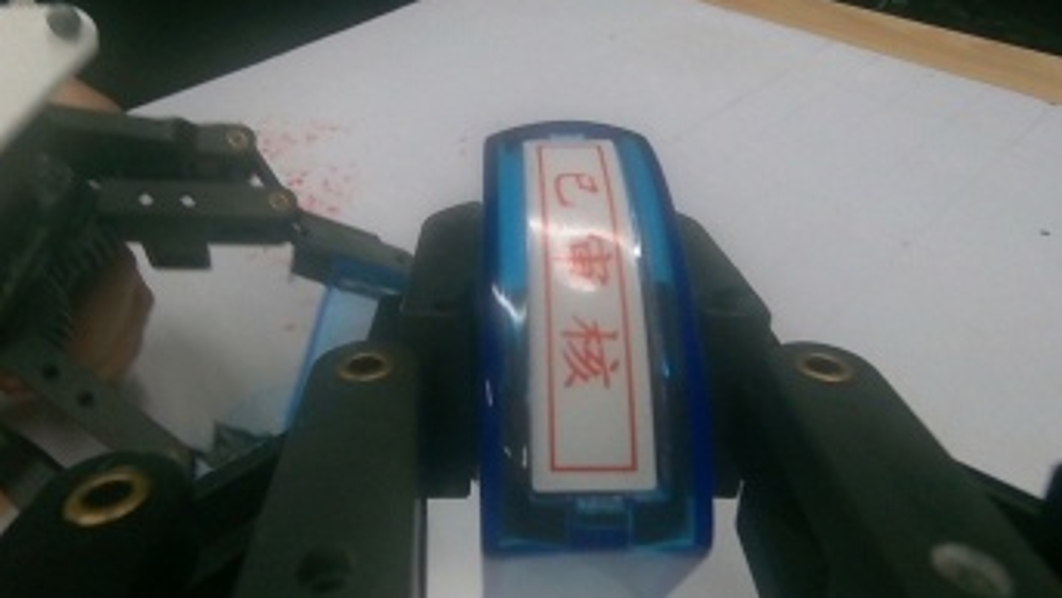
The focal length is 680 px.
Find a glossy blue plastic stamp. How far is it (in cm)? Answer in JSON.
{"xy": [596, 475], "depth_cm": 7.1}
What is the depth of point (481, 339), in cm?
7.9
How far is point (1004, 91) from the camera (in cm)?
35.6
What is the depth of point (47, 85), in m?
0.122
